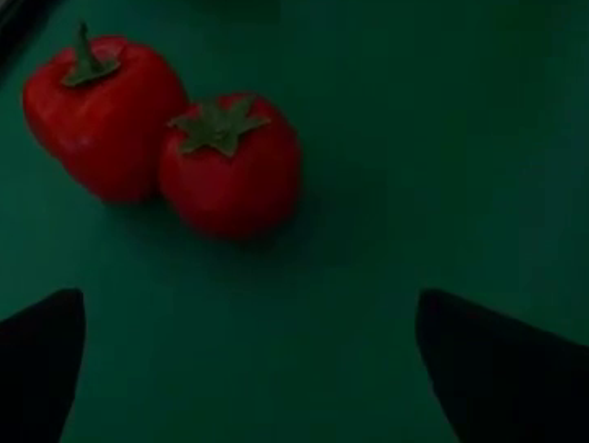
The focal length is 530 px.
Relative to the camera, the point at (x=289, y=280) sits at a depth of 25.3 centimetres.
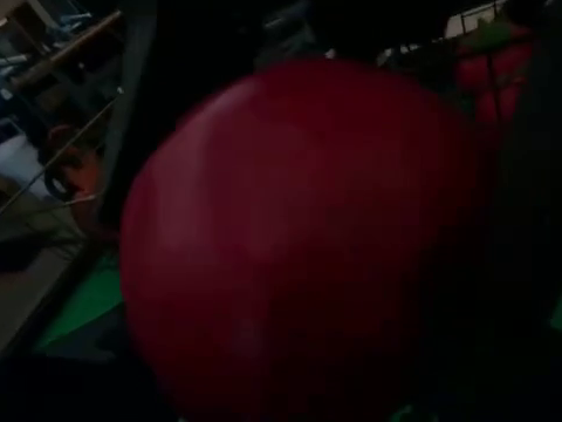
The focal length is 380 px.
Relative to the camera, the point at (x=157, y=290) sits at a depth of 6.6 centimetres.
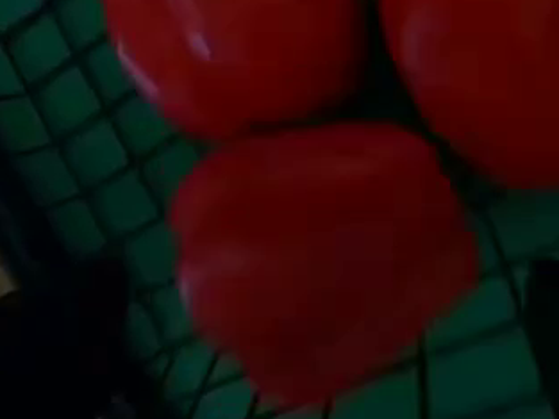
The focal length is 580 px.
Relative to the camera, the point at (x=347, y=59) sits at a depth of 14.4 centimetres.
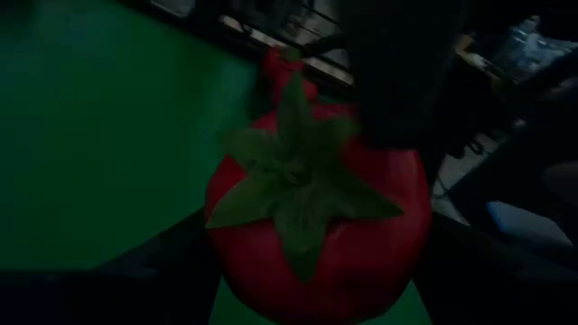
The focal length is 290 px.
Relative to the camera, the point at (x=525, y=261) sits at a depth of 6.2 centimetres.
